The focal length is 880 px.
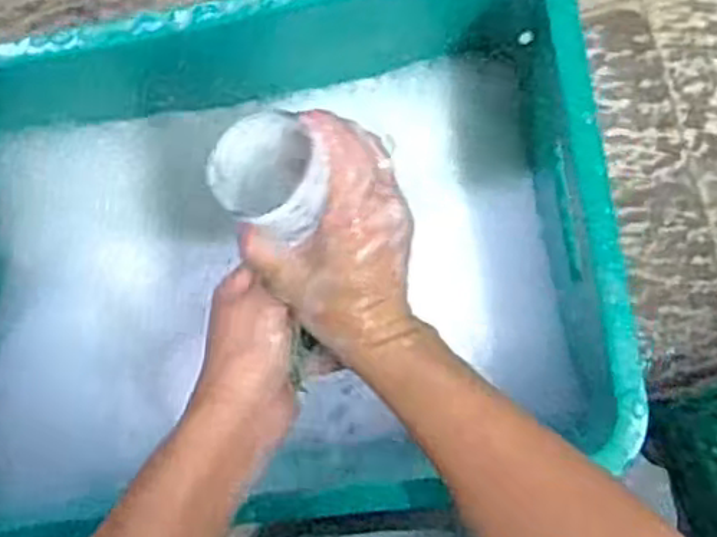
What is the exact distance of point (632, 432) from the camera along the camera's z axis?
571mm

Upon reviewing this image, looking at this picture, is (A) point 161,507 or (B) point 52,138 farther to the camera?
(B) point 52,138

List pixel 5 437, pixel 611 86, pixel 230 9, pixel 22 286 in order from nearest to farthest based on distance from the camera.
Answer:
pixel 230 9, pixel 5 437, pixel 22 286, pixel 611 86

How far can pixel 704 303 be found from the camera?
1.45m

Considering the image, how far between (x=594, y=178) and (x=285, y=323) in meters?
0.22

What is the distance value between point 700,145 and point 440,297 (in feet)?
2.88

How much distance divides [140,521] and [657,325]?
115.1 centimetres

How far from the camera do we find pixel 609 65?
4.902 ft

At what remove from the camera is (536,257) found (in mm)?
730

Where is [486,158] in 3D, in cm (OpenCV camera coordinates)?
(10.6, -9.2, 75.4)

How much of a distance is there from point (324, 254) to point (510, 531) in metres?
0.18

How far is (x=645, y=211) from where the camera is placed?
58.54 inches

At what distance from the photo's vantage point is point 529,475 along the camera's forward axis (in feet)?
1.49

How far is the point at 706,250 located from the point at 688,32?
35.5cm

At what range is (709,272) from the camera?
4.800 feet

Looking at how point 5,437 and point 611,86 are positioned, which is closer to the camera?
point 5,437

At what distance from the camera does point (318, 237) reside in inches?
19.77

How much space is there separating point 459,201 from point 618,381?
24.2 centimetres

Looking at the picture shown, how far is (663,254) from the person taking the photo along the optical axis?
1.48 metres

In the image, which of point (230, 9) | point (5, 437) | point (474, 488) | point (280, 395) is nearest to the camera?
point (474, 488)

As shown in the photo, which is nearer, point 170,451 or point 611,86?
point 170,451

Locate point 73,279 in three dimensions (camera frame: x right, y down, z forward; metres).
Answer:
(-0.255, 0.010, 0.771)

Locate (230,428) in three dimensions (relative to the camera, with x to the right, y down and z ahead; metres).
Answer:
(-0.076, 0.095, 0.516)
